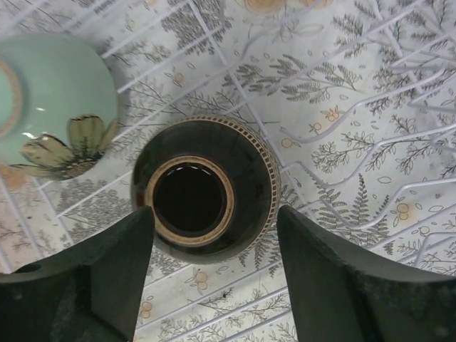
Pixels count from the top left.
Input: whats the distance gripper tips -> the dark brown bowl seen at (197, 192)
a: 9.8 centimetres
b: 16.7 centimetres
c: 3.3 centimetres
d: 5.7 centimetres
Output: c
